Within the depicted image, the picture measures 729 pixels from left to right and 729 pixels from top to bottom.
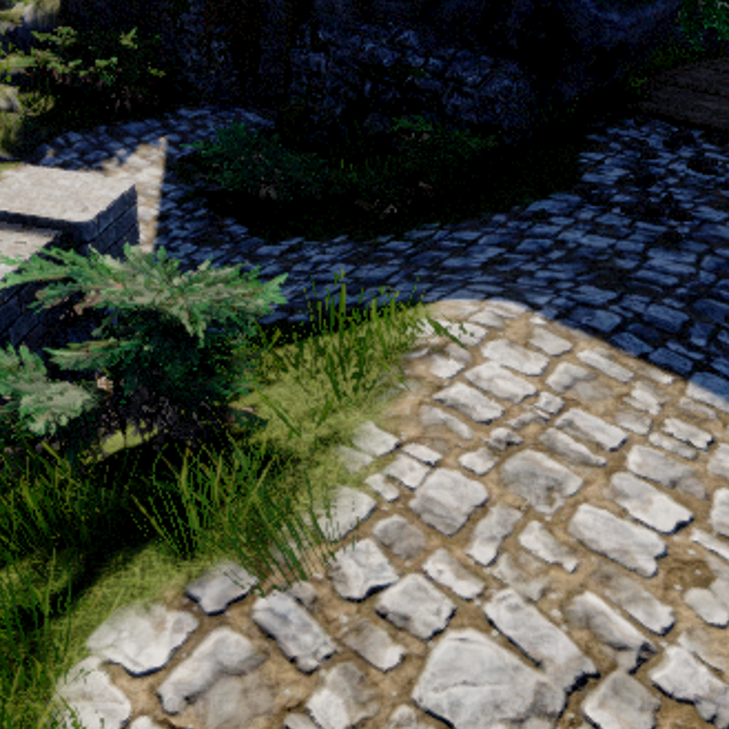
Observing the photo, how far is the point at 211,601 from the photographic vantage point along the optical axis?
2.94 metres

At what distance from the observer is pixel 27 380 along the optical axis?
13.8 feet

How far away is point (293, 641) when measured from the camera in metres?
2.79

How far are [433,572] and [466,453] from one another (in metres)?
0.83

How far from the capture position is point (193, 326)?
3919 mm

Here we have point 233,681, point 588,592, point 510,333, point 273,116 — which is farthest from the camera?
point 273,116

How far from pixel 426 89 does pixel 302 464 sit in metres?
8.65

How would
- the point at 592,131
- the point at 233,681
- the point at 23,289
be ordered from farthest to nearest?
the point at 592,131 > the point at 23,289 > the point at 233,681

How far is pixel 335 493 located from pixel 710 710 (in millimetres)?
1771

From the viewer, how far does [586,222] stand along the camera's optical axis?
7.34m

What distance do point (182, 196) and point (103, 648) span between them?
9.01 metres

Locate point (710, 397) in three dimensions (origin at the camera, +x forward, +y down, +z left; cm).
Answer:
(443, 20, -219)

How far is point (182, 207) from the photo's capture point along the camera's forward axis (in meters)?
10.6

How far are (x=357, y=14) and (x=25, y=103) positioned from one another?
21.7 ft

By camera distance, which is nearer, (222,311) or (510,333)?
(222,311)

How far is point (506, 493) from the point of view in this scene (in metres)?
3.56

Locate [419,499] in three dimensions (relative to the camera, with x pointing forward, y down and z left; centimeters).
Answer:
(347, 65, -27)

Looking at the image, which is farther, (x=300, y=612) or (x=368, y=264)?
(x=368, y=264)

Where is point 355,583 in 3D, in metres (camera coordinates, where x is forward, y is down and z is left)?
(3.03, 0.92, 0.03)

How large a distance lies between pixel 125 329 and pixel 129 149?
942cm

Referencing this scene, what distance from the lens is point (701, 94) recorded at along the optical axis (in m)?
12.5

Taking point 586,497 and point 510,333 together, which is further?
point 510,333

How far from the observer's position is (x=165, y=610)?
9.68 ft
